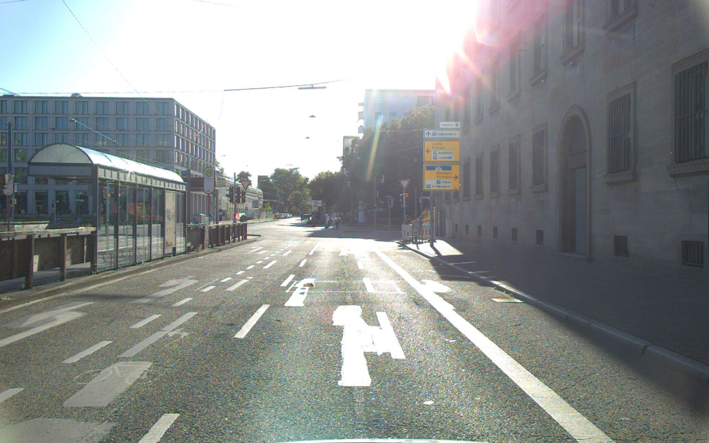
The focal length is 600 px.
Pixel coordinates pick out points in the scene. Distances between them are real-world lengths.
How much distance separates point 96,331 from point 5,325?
4.76ft

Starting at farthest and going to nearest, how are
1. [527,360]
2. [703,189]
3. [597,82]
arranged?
[597,82]
[703,189]
[527,360]

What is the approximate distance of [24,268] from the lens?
11.1 meters

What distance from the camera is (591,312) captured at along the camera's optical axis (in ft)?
30.5

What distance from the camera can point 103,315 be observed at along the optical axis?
353 inches

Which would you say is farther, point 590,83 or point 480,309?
point 590,83

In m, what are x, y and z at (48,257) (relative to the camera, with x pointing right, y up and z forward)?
(-6.34, -0.76, 12.12)

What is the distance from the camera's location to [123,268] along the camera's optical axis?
1568 cm

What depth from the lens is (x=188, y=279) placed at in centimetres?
1411

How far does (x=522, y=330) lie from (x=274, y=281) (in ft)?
23.4

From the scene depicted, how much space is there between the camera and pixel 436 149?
32.0m

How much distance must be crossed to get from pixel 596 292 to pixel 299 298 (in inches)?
223

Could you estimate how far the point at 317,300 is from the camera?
35.8 ft

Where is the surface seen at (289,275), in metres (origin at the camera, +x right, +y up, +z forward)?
(-1.87, -1.45, 15.75)

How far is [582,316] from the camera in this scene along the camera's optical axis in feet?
30.0

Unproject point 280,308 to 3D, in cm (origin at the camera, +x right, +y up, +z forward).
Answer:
(-134, -144, 1000)

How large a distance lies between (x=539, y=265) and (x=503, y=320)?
27.3 feet

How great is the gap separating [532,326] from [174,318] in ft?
17.3

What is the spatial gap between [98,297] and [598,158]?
14113 millimetres

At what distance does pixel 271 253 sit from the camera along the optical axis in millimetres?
24149

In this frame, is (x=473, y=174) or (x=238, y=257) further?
(x=473, y=174)

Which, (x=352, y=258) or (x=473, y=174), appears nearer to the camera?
(x=352, y=258)

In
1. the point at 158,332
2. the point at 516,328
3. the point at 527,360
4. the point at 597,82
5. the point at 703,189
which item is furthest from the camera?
the point at 597,82
